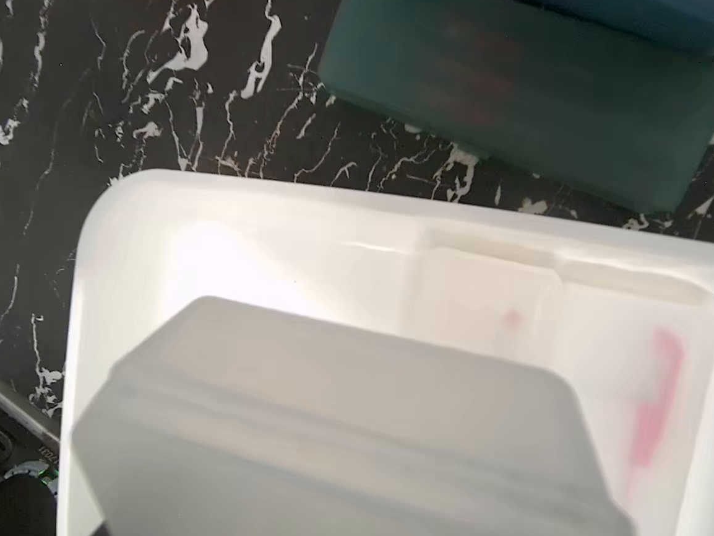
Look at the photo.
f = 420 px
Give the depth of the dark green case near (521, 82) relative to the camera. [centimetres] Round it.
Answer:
21 centimetres
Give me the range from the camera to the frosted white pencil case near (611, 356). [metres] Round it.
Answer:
0.21 metres
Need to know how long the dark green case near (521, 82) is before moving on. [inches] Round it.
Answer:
8 inches
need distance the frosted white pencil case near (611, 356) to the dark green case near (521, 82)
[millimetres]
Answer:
137 millimetres
